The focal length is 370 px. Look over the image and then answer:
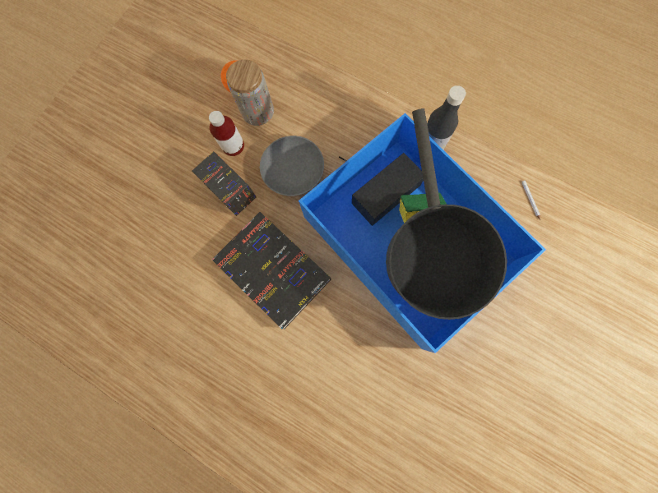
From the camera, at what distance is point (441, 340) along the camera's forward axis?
71.5cm

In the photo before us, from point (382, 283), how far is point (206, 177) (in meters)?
0.46

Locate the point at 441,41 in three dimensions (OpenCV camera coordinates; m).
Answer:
(0.525, -0.959, 1.724)

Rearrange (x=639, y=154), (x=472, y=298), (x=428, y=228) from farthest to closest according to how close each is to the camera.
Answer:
(x=639, y=154)
(x=428, y=228)
(x=472, y=298)

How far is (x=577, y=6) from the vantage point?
1.74 metres

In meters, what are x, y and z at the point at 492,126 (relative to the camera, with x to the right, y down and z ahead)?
(0.719, -0.527, 1.625)

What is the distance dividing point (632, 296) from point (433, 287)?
0.47 meters

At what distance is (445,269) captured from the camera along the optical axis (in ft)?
2.45

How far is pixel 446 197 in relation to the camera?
34.36 inches

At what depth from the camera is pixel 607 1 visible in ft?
5.70

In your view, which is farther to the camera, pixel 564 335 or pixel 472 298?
pixel 564 335

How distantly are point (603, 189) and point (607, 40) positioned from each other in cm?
73.3

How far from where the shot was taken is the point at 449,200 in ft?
2.86

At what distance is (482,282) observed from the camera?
0.71 metres

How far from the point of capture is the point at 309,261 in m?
0.82

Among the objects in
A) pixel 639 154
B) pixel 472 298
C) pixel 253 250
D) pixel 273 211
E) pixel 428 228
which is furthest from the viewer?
pixel 639 154

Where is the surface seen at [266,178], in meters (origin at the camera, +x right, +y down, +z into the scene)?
(-0.148, -0.161, 0.877)

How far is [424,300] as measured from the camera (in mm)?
748

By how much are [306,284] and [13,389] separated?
4.750 ft

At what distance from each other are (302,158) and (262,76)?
7.85 inches

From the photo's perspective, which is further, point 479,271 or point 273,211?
point 273,211

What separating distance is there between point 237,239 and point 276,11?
1.48 m

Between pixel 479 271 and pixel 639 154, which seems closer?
pixel 479 271
